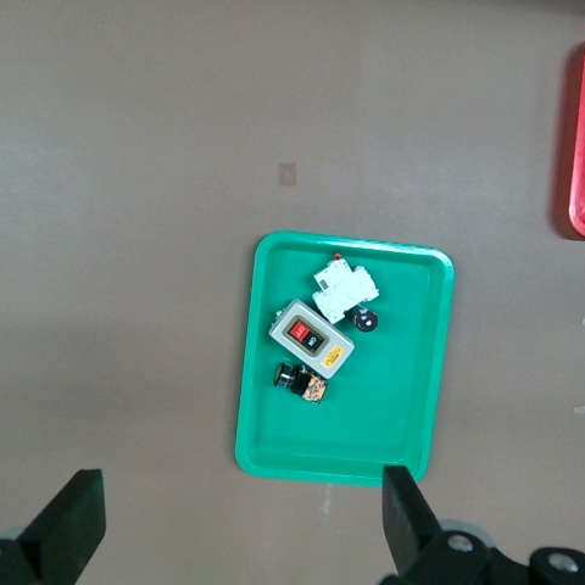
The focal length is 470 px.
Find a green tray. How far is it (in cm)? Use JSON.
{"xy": [373, 421], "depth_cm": 66.0}
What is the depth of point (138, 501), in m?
0.662
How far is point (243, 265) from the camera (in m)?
0.634
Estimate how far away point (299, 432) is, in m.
0.657
